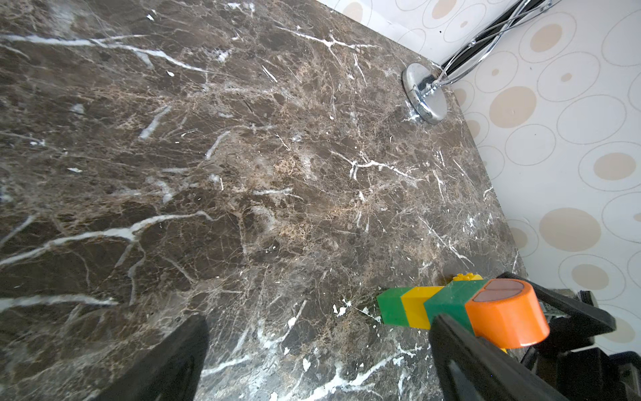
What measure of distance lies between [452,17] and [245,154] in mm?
689

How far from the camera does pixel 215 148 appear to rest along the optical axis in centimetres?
23.2

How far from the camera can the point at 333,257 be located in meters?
0.270

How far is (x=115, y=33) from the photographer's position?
0.695 ft

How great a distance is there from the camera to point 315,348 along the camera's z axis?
0.742 feet

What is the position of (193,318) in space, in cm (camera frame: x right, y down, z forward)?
(-4.9, 4.4, 8.8)

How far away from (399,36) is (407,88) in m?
0.196

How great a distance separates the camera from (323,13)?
1.376 ft

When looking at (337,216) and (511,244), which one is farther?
(511,244)

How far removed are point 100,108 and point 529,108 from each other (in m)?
0.888

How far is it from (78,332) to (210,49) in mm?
275

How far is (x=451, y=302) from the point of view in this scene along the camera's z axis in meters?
0.201

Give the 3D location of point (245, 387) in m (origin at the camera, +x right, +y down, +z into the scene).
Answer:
(-0.060, 0.145, 0.185)

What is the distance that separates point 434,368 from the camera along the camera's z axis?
1.004 feet

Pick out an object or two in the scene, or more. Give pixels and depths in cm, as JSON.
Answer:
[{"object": "orange dome", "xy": [506, 314], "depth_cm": 17.0}]

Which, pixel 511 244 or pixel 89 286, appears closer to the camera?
pixel 89 286

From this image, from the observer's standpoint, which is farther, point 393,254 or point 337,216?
point 393,254

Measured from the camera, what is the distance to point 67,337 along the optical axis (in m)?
0.143
